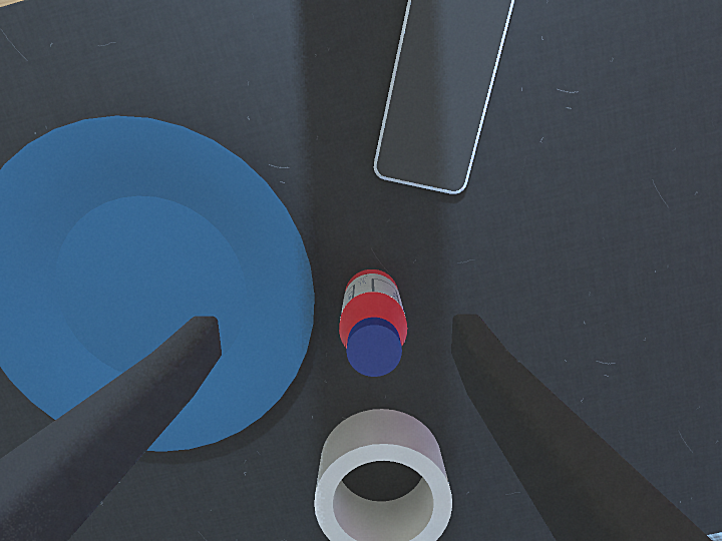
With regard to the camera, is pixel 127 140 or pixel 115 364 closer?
pixel 127 140

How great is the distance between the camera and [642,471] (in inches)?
14.82

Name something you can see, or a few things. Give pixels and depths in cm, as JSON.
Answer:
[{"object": "phone", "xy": [440, 91], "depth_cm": 30.3}, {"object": "bottle", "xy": [373, 323], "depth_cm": 23.7}, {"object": "plate", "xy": [145, 265], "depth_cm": 33.7}]

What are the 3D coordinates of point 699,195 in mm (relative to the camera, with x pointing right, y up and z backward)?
(250, 55, -325)

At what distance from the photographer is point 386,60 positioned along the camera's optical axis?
1.007 ft

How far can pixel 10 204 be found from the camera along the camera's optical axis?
1.038 ft

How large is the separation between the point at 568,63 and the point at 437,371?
0.807ft

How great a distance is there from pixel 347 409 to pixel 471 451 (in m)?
0.112

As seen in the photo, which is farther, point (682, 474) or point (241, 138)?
point (682, 474)

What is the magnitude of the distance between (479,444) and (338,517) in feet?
0.427

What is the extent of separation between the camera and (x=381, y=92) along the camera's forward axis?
0.312 meters

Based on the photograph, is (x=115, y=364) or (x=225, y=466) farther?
(x=225, y=466)

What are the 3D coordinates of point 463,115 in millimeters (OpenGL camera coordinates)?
(72, 108, -307)

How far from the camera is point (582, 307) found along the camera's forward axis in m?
0.345

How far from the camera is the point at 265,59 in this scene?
1.009 feet

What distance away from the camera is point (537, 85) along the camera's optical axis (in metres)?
0.309

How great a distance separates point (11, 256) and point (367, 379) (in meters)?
0.286

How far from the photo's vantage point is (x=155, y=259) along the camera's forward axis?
336 mm
